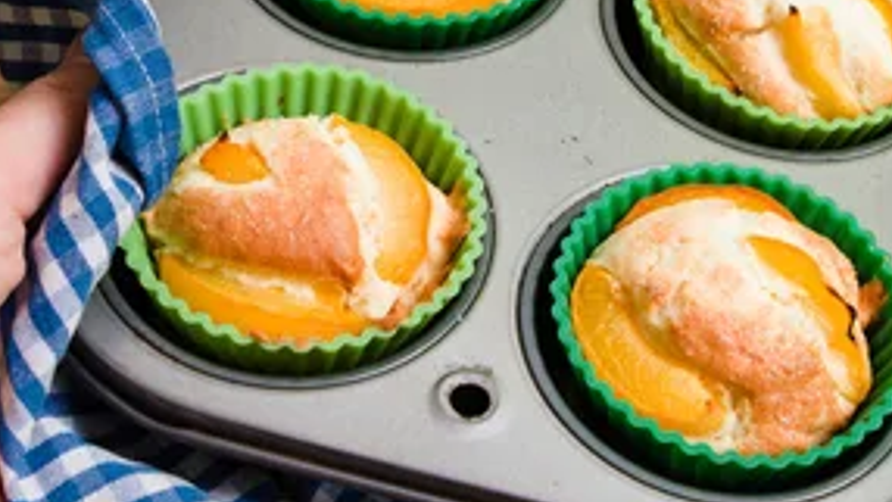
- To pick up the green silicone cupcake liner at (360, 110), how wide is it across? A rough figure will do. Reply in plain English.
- For the green silicone cupcake liner at (360, 110), the width is 3 in.
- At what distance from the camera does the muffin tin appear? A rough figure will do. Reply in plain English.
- Along the camera's viewing axis, the muffin tin is 23 in out.
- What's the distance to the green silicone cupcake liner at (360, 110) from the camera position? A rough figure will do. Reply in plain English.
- Seen from the camera, the green silicone cupcake liner at (360, 110) lies at a depth of 23 in.
